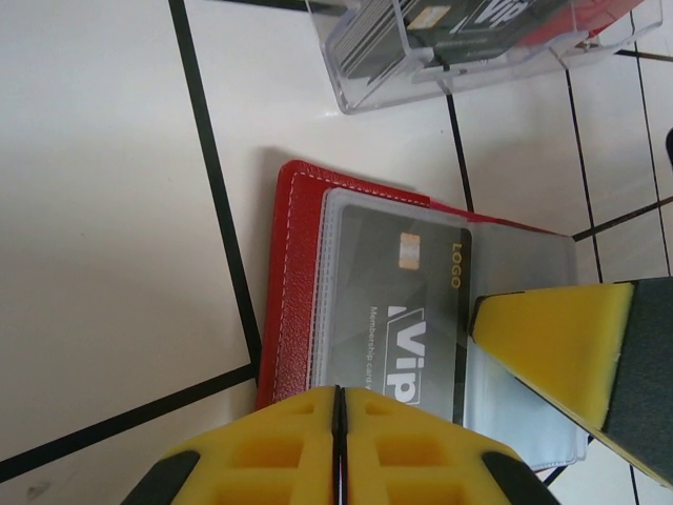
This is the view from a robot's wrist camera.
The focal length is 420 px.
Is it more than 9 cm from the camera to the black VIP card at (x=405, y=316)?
Yes.

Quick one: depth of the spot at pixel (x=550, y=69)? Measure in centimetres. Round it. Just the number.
20

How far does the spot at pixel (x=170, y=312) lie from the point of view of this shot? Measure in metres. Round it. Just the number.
0.10

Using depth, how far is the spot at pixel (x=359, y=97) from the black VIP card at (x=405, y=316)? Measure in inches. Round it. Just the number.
3

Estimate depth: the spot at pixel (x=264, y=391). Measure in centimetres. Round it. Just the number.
10

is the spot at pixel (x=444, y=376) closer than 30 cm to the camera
Yes.

